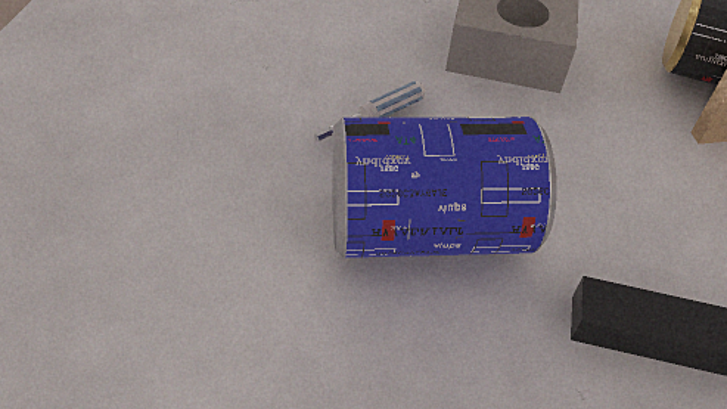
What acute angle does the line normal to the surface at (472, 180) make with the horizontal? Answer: 55 degrees
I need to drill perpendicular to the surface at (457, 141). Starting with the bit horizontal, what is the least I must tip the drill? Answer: 89 degrees
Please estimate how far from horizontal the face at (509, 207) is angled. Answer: 57 degrees
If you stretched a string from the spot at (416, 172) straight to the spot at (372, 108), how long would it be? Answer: 117 mm
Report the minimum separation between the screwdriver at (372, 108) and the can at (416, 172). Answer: 34 mm
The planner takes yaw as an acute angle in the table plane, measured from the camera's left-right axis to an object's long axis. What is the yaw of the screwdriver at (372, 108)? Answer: 35 degrees
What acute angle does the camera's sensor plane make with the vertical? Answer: 52 degrees
